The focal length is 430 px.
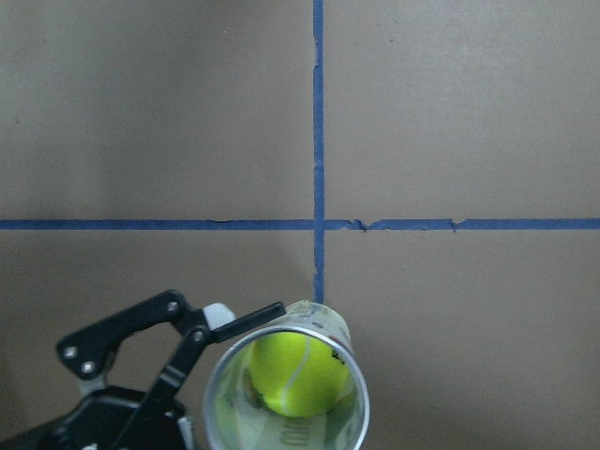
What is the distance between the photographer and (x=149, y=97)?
1.478 ft

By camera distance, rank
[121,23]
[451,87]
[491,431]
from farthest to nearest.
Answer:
1. [121,23]
2. [451,87]
3. [491,431]

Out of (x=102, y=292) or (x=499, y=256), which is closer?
(x=499, y=256)

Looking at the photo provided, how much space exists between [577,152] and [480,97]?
102mm

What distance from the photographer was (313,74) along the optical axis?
1.436 feet

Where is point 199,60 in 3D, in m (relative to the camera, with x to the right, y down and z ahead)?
(-0.106, -0.170, 0.450)

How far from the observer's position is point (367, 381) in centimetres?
39.9

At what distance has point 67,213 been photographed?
0.443 meters

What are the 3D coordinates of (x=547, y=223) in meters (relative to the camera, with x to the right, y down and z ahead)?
(0.229, 0.000, 0.401)

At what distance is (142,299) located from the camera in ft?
1.399

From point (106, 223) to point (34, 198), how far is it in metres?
0.084

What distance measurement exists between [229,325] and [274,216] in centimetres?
21.4

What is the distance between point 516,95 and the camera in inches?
16.44

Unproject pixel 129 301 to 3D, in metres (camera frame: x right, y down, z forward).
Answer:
(-0.169, 0.077, 0.427)

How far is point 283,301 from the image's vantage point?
0.414 metres

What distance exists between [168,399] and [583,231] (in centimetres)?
38.4

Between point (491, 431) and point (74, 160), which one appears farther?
point (74, 160)

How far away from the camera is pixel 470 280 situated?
0.401 m

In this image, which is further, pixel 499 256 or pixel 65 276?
pixel 65 276

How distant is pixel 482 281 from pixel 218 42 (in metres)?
0.354

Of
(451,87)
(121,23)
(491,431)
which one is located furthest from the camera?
(121,23)

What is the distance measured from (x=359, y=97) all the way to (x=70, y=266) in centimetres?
33.6

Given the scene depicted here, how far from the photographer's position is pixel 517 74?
0.420 meters
